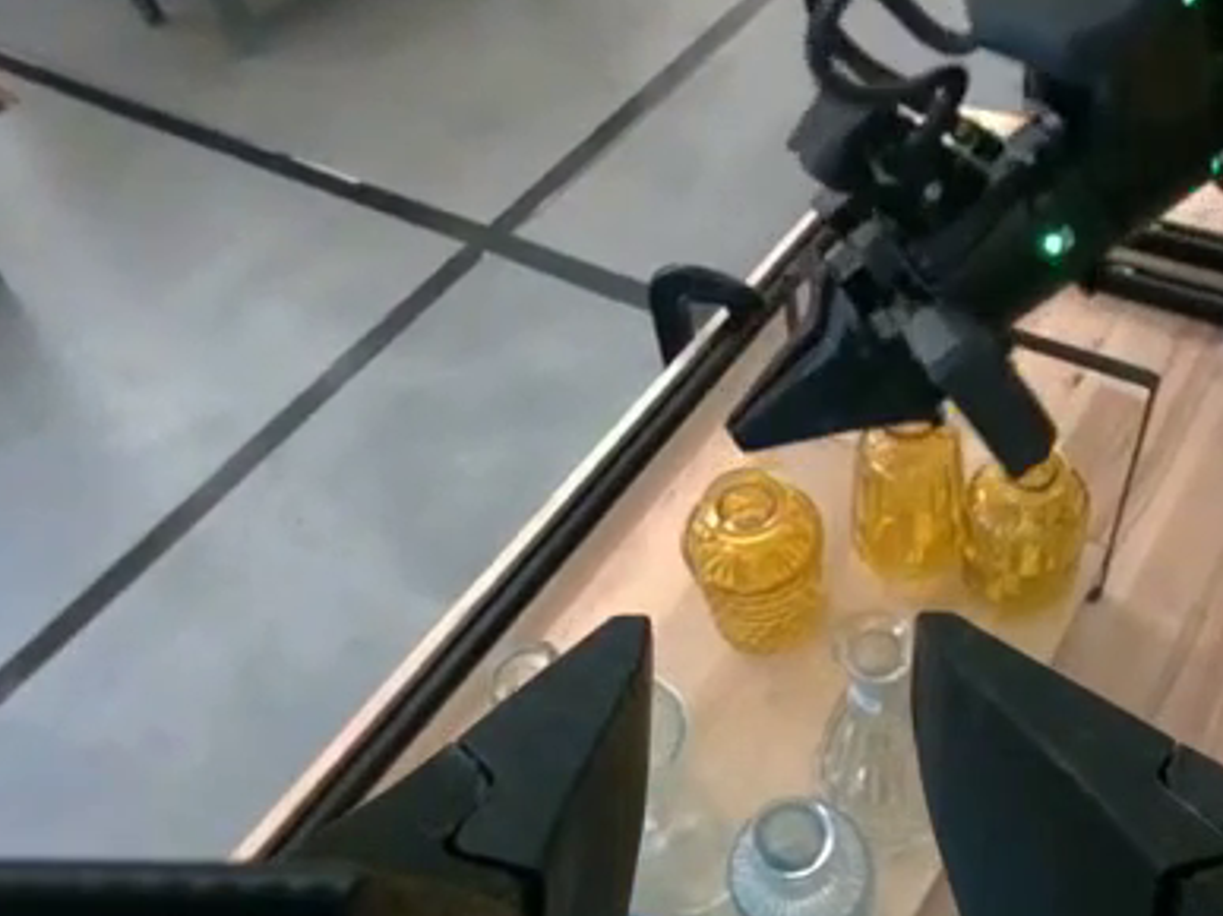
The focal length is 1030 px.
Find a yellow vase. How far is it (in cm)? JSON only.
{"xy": [753, 522], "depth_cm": 51.1}
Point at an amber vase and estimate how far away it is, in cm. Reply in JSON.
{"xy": [902, 506], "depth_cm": 53.5}
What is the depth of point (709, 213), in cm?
233.5
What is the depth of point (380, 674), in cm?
166.9
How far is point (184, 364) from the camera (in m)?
2.268
